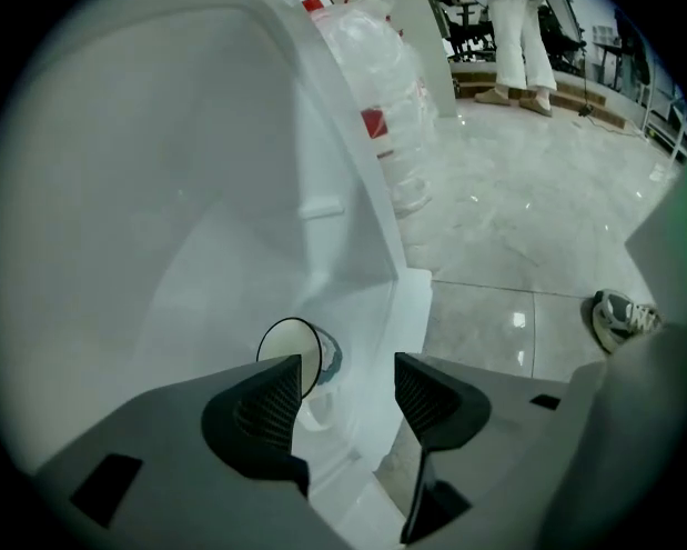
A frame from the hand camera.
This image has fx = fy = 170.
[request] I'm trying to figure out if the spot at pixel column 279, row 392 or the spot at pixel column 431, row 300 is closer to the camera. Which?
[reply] The spot at pixel column 279, row 392
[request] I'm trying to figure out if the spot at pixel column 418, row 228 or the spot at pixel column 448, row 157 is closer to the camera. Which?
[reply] The spot at pixel column 418, row 228
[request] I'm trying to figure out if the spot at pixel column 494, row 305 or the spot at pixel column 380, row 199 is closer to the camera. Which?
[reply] The spot at pixel column 380, row 199
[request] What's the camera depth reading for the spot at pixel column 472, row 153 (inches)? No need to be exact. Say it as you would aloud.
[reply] Sixteen inches
